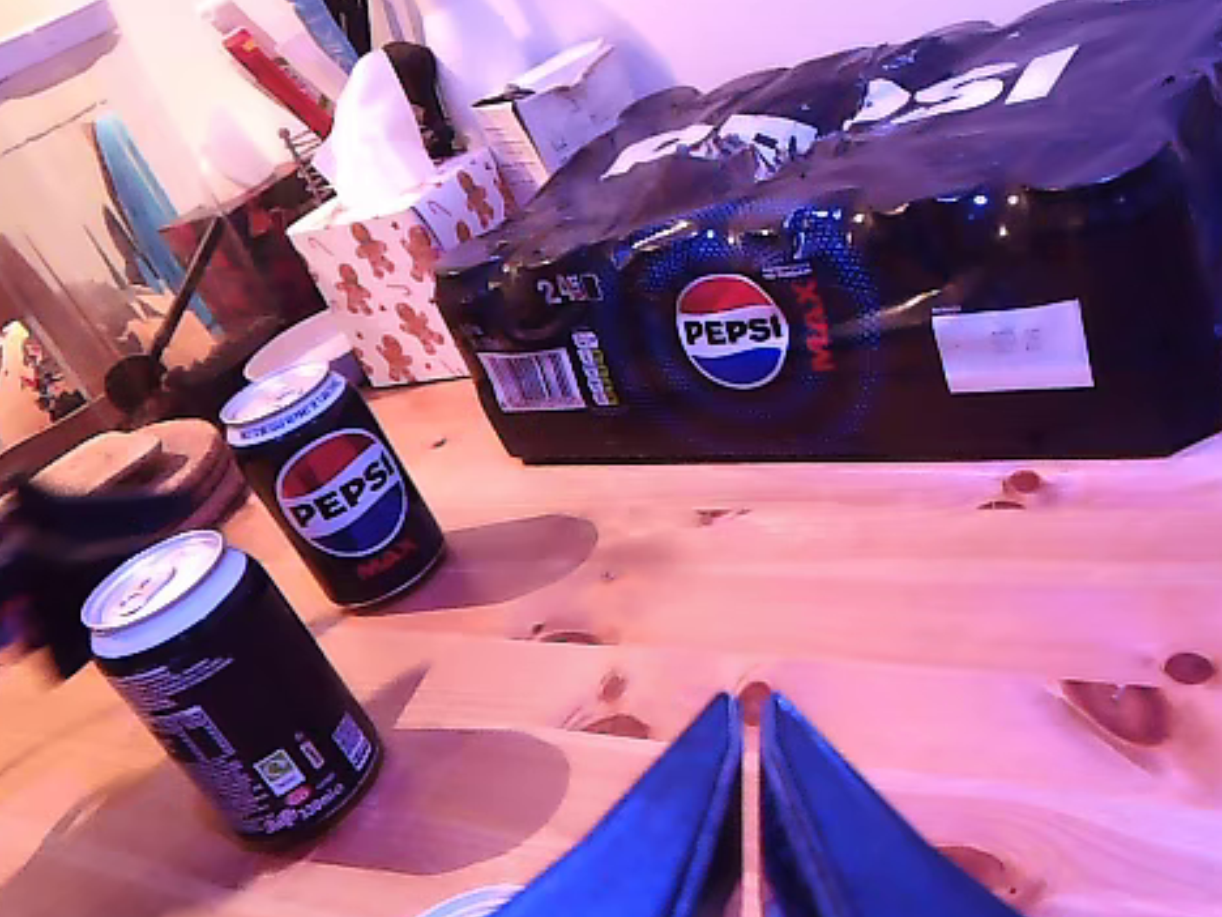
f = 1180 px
depth reading for the tissue box seen at (374, 259) (millimeters) = 773
longest side of the can seen at (199, 643) (millimeters) = 125
distance the can seen at (199, 643) to the tissue box seen at (374, 259) (millimeters) = 410
